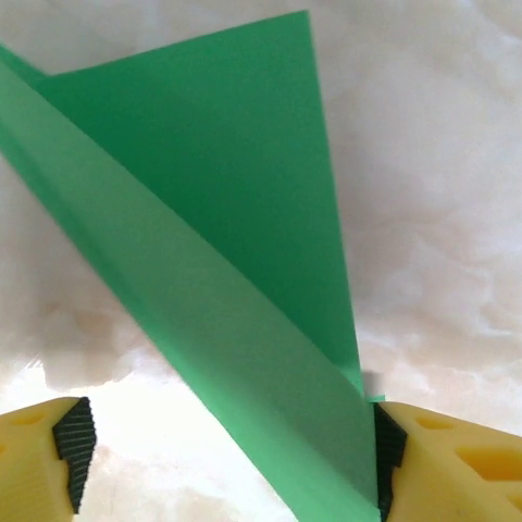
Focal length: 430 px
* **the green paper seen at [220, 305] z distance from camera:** 10 cm.
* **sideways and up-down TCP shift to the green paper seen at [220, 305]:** Left: 0 cm, up: 2 cm.
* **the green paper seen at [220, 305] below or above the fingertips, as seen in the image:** Above.
